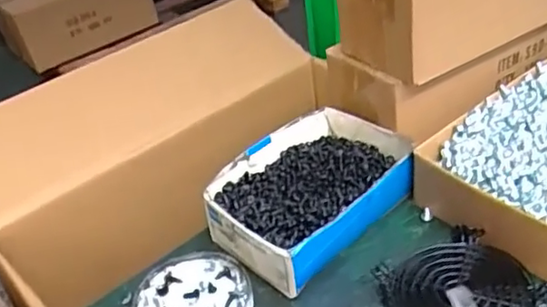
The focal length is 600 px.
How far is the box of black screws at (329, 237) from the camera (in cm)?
50.7
